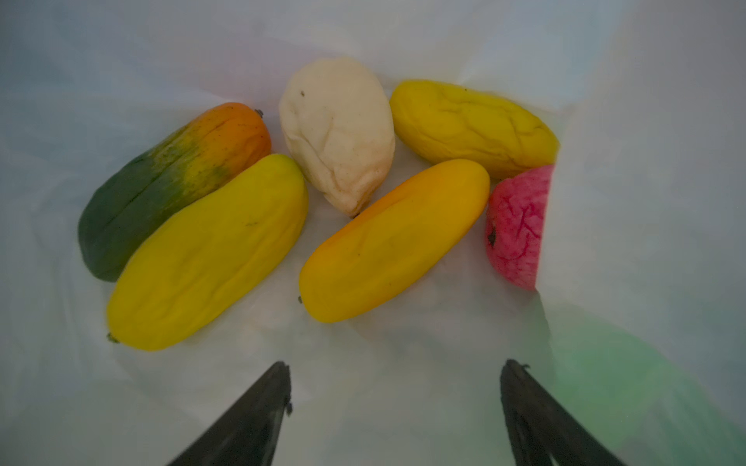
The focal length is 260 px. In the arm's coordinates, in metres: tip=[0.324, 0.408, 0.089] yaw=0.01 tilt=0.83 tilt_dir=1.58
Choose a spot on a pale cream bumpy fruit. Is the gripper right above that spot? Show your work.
Pale cream bumpy fruit: pixel (335, 110)
Going straight down, the gripper lands at: (390, 356)
Offset right in the image ≈ -0.029 m
Offset up in the image ≈ 0.115 m
Image right, in the arm's axes = (cos(yaw), sin(yaw)) = (cos(0.01), sin(0.01)) = (1.000, 0.010)
Image up, in the arm's axes = (-sin(yaw), cos(yaw)) = (-0.010, 1.000)
Move = offset right · image right + offset up · image up = -0.029 · (1.000, 0.010) + 0.115 · (-0.010, 1.000) = (-0.030, 0.115) m
Goal = tip + move = (0.324, 0.408) + (-0.030, 0.115) = (0.294, 0.523) m
Length of the move = √((-0.030)² + 0.115²) = 0.119 m
Lined up (within 0.02 m)? 0.119 ≥ 0.02, so no
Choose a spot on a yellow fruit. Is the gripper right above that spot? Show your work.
Yellow fruit: pixel (377, 256)
Going straight down, the gripper lands at: (390, 356)
Offset right in the image ≈ -0.007 m
Offset up in the image ≈ 0.047 m
Image right, in the arm's axes = (cos(yaw), sin(yaw)) = (cos(0.01), sin(0.01)) = (1.000, 0.010)
Image up, in the arm's axes = (-sin(yaw), cos(yaw)) = (-0.010, 1.000)
Move = offset right · image right + offset up · image up = -0.007 · (1.000, 0.010) + 0.047 · (-0.010, 1.000) = (-0.007, 0.047) m
Goal = tip + move = (0.324, 0.408) + (-0.007, 0.047) = (0.317, 0.455) m
Length of the move = √((-0.007)² + 0.047²) = 0.048 m
Lined up (within 0.02 m)? 0.048 ≥ 0.02, so no
